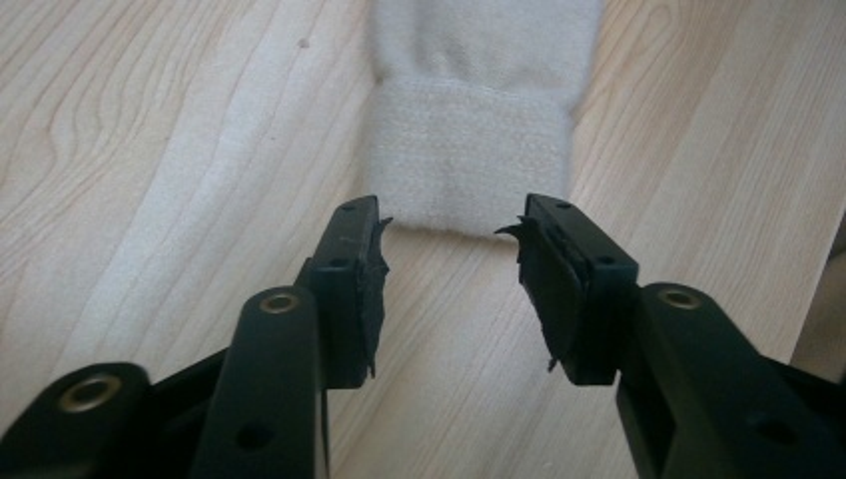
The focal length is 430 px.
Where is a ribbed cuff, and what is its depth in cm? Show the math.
Pixel: (469, 150)
Edge pixels: (366, 144), (568, 173)
Span in pixels = √((568 - 366)² + (173 - 144)²) = 204 px
Actual span ≈ 8.1 cm
Depth = focal length · actual span / span in pixels = 430 · 8.1 / 204 = 17.1 cm
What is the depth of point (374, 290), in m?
0.091
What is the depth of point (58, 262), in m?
0.143
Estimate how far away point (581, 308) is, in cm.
7.9
